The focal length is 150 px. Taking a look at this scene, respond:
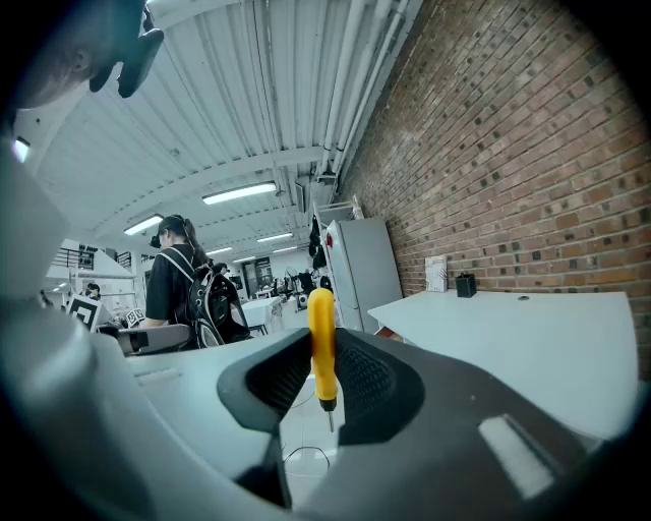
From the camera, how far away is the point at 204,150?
146.9 cm

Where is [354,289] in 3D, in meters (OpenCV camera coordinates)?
(0.266, 0.317, 1.346)

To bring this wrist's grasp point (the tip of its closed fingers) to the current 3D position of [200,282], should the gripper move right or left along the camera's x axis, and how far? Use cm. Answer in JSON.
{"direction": "left", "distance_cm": 58.1}

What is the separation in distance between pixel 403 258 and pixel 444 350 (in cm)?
112.1

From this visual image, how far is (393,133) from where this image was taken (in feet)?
3.524

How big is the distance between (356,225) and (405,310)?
88.0cm

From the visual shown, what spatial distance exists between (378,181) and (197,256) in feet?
5.621

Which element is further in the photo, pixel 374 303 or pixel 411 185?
pixel 374 303

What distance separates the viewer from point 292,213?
3.893 meters

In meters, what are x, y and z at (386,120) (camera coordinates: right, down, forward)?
(0.559, -1.223, 1.085)

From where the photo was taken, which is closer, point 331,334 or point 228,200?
point 331,334

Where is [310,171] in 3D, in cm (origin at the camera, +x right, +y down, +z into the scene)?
(-25.9, -152.1, 261.4)

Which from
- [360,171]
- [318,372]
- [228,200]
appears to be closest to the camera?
[318,372]

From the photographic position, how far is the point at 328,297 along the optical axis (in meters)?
0.105

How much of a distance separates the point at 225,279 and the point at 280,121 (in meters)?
1.905

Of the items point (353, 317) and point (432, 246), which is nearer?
point (432, 246)

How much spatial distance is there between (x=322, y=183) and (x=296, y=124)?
3.548 ft

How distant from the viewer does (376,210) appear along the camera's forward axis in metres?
1.714

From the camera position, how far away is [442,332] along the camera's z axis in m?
0.497

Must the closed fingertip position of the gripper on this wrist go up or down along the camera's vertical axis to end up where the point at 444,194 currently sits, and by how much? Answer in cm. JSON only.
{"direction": "up", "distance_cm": 43.9}

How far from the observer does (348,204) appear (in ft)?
6.574

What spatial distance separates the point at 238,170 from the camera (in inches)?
73.41

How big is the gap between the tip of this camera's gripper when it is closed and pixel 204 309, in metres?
0.728

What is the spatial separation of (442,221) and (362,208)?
127.9 cm

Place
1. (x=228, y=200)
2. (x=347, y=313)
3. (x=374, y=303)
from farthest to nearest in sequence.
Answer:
(x=228, y=200) > (x=347, y=313) > (x=374, y=303)

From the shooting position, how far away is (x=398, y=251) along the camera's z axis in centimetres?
148.5

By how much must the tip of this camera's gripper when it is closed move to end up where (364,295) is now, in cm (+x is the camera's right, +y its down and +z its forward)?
(37.1, 32.6, 124.8)
